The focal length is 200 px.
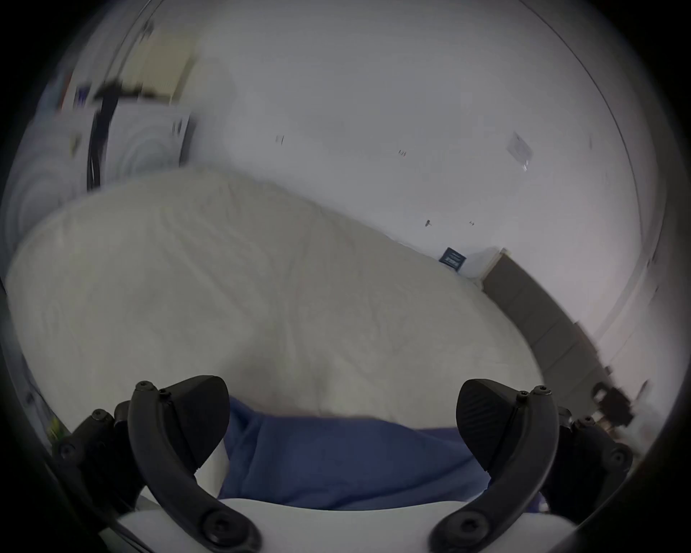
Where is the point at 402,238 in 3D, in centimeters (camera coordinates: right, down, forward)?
(34.3, -23.5, 120.4)

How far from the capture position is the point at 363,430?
23.7cm

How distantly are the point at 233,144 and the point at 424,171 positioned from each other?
1124mm

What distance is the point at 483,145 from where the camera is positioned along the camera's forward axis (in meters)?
0.864

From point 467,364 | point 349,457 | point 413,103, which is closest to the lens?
point 349,457

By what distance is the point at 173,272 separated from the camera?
28.7cm

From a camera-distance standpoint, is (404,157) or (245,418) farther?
(404,157)

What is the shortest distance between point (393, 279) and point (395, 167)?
2.270 ft

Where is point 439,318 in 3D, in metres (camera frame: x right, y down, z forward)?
(0.298, 0.132, 0.603)

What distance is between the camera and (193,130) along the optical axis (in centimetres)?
84.9

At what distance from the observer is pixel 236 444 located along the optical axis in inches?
6.09

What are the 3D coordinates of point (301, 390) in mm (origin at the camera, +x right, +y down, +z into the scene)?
(-61, 157, 255)

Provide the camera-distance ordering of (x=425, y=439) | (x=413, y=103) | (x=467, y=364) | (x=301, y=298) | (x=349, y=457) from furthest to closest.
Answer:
(x=413, y=103) > (x=467, y=364) > (x=301, y=298) > (x=425, y=439) > (x=349, y=457)

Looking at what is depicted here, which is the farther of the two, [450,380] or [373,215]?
[373,215]

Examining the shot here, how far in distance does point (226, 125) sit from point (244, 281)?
1157 mm

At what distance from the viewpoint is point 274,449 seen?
0.167 meters

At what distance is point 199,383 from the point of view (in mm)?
59

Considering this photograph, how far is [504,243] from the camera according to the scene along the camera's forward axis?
1170 mm

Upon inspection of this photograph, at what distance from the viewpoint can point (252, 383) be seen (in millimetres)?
228

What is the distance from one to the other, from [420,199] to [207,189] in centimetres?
106.0

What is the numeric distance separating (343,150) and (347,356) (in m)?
1.022

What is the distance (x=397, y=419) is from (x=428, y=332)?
0.290 m
